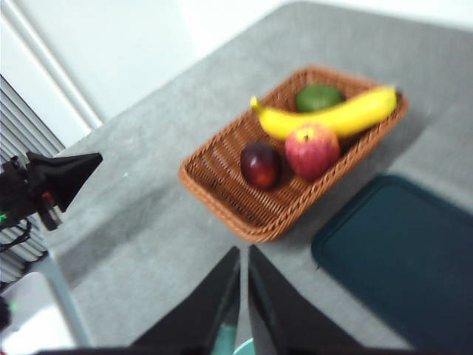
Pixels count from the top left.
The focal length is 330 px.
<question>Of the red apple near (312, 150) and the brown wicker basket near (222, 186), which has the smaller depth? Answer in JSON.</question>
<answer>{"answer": "red apple"}</answer>
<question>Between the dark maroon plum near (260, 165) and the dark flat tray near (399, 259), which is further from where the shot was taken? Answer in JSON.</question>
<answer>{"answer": "dark maroon plum"}</answer>
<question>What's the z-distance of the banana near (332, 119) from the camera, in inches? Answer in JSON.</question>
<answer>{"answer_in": 17.6}</answer>
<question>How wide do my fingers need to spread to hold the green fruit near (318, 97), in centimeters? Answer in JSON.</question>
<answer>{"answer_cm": 6.6}</answer>
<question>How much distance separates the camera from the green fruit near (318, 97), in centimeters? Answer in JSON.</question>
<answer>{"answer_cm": 49.3}</answer>
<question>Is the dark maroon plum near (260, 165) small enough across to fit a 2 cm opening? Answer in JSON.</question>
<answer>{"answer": false}</answer>
